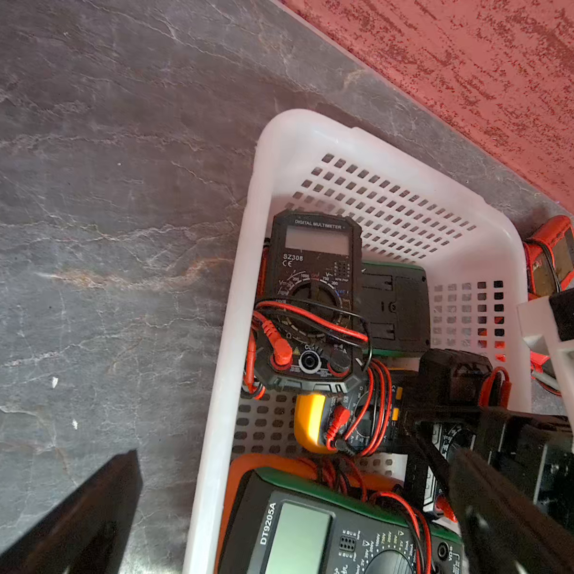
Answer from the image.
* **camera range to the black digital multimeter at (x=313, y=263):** 218 mm
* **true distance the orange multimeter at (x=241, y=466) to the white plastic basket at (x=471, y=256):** 268 mm
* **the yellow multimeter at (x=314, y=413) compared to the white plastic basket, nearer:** The yellow multimeter
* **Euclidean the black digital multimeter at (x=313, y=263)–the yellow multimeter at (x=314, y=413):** 106 mm
